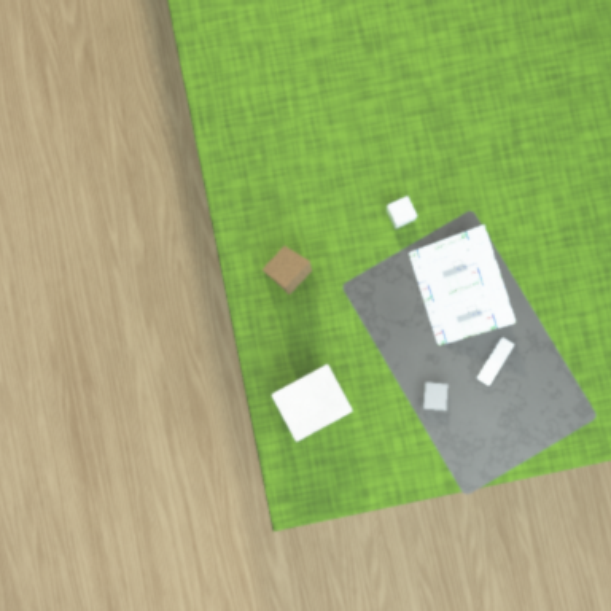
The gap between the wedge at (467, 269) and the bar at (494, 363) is 0.6 in.
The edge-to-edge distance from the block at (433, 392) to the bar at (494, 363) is 1.6 in.
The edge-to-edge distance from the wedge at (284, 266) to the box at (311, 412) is 4.1 in.
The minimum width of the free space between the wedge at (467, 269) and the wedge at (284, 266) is 5.1 in.
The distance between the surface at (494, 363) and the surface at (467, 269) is 5.1 in.
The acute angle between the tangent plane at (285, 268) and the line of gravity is 27 degrees.
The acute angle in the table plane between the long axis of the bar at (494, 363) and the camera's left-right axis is 58 degrees.
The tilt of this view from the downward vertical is 5 degrees.
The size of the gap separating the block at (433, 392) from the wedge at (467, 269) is 1.9 in.
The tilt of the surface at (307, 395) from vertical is 90 degrees.
